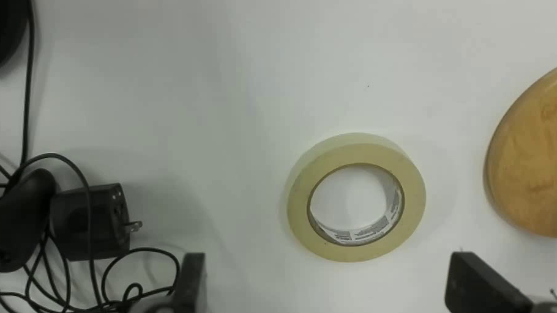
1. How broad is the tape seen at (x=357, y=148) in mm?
The width across the tape seen at (x=357, y=148) works out to 116 mm.
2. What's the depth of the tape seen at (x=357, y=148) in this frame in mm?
The z-distance from the camera to the tape seen at (x=357, y=148) is 362 mm.
